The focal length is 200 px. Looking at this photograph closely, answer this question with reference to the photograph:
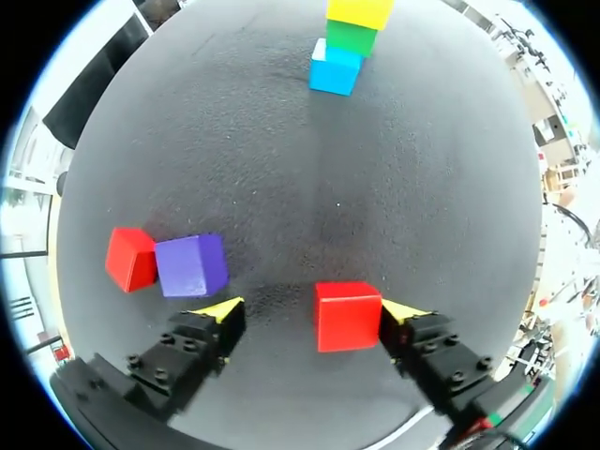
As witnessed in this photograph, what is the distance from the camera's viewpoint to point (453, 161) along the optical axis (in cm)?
12.1

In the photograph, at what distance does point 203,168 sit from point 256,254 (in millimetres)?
66

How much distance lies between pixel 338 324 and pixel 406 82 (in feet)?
0.62

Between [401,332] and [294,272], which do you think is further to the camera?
[294,272]

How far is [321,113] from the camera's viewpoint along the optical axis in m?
0.12

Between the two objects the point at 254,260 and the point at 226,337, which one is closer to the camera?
the point at 226,337

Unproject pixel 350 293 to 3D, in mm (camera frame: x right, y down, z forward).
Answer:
(20, 32, 92)

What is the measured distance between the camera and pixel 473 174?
122mm

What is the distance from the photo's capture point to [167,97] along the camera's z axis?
0.11 meters

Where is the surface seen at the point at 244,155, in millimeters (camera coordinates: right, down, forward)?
(-41, -46, 113)

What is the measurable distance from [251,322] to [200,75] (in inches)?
7.89

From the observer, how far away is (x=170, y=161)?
0.11m

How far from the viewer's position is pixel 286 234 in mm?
114

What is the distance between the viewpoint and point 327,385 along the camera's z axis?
0.11 metres

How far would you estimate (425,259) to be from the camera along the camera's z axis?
0.12 meters

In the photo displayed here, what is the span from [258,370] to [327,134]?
16.8 cm

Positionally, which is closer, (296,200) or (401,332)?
(401,332)
